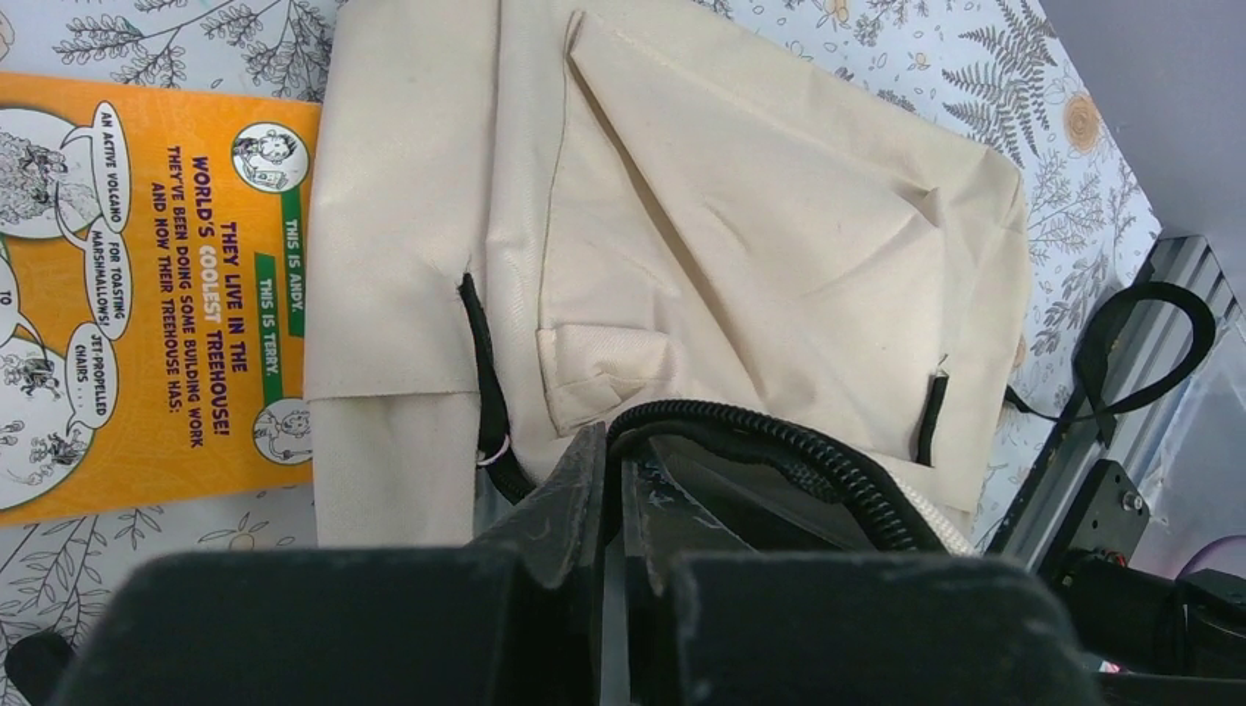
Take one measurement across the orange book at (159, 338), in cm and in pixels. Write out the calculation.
True size: about 13.1 cm
Edge pixels: (159, 90), (159, 502)
Size in the image = 502 - 90 = 412 px
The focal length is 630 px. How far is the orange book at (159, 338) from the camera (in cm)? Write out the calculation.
Distance from the camera = focal length * true size / size in the image = 630 * 13.1 / 412 = 20.0 cm
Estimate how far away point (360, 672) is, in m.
0.030
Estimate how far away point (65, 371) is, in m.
0.186
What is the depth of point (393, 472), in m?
0.216
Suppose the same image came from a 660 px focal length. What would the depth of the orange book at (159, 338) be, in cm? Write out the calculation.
Distance from the camera = focal length * true size / size in the image = 660 * 13.1 / 412 = 21.0 cm
